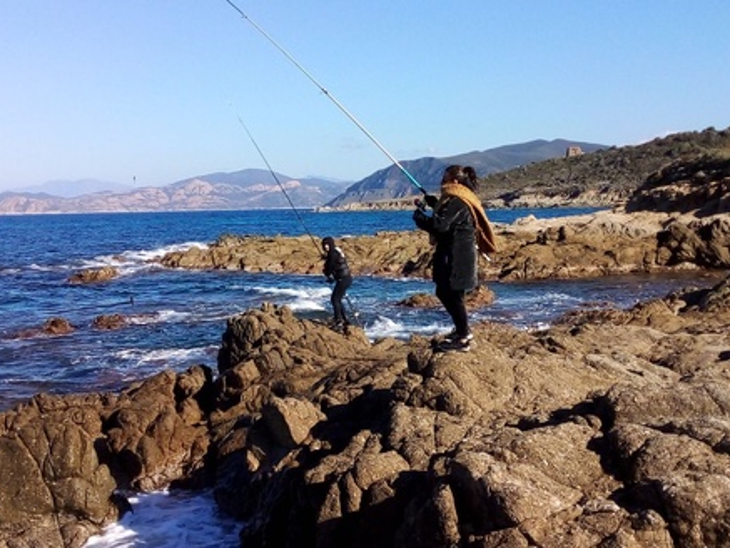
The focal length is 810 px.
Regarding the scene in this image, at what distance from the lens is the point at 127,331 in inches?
976

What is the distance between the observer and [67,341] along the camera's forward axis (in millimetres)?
23457

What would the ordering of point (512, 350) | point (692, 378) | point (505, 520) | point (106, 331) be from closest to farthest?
1. point (505, 520)
2. point (692, 378)
3. point (512, 350)
4. point (106, 331)

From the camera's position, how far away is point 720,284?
18.7 metres

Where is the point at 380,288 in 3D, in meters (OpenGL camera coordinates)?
(0.64, -0.60, -33.96)

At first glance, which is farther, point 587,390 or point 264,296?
point 264,296

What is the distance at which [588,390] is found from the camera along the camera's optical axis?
7.86m

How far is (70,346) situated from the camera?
74.0ft

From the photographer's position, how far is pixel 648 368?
9.07 m

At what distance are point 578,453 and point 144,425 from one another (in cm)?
776

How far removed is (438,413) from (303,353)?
666 centimetres

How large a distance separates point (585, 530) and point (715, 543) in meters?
0.72

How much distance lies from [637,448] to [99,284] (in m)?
37.3

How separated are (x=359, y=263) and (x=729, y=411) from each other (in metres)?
36.5

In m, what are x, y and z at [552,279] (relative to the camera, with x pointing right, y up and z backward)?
(7.99, -0.25, -34.22)

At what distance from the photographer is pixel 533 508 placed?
4863 millimetres

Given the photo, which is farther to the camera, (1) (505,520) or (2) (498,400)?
(2) (498,400)

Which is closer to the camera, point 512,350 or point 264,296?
point 512,350

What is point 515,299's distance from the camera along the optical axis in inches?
1124

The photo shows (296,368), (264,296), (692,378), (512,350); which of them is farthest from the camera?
(264,296)

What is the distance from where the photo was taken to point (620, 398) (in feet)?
20.4

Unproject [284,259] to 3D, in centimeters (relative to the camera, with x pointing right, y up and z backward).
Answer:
(-442, 78, -4453)

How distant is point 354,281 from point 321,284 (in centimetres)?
152
